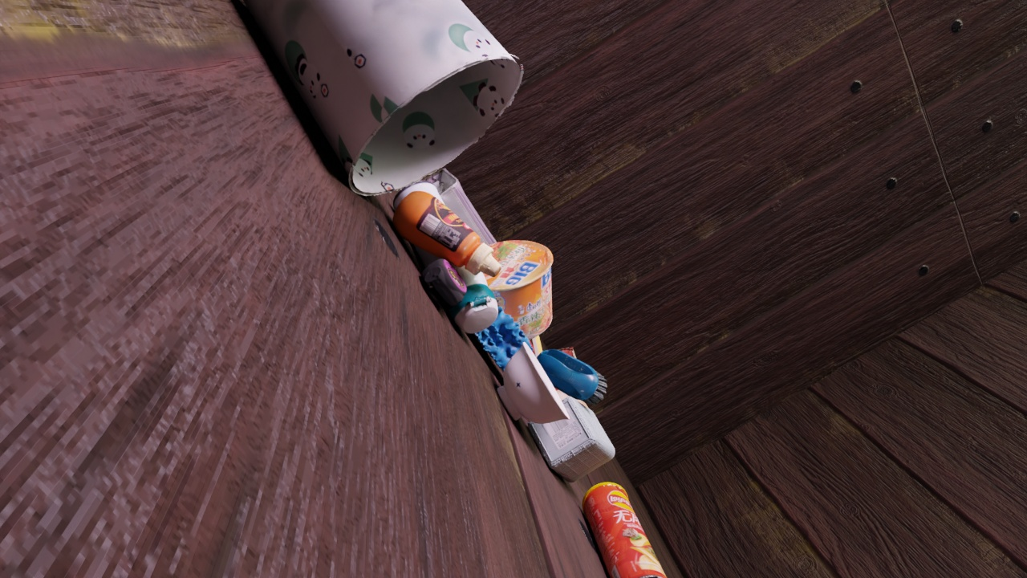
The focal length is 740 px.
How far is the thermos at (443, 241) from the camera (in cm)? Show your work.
Opposite edges: (407, 187), (494, 321)
Actual size parallel to the image plane ≈ 21.6 cm
Size in pixels = √((494 - 407)² + (321 - 187)²) = 160 px
Distance = focal length × actual size / size in pixels = 740 × 21.6 / 160 = 99.9 cm
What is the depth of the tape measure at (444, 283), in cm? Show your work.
Opposite edges: (429, 263), (461, 300)
Actual size parallel to the image plane ≈ 6.0 cm
Size in pixels = √((461 - 429)² + (300 - 263)²) = 49 px
Distance = focal length × actual size / size in pixels = 740 × 6.0 / 49 = 90.6 cm
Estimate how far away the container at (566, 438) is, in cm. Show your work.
Opposite edges: (563, 396), (604, 464)
Actual size parallel to the image plane ≈ 11.6 cm
Size in pixels = √((604 - 563)² + (464 - 396)²) = 79 px
Distance = focal length × actual size / size in pixels = 740 × 11.6 / 79 = 108.7 cm
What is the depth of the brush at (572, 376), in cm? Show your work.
Opposite edges: (537, 358), (605, 394)
Actual size parallel to the image plane ≈ 11.8 cm
Size in pixels = √((605 - 537)² + (394 - 358)²) = 77 px
Distance = focal length × actual size / size in pixels = 740 × 11.8 / 77 = 113.4 cm
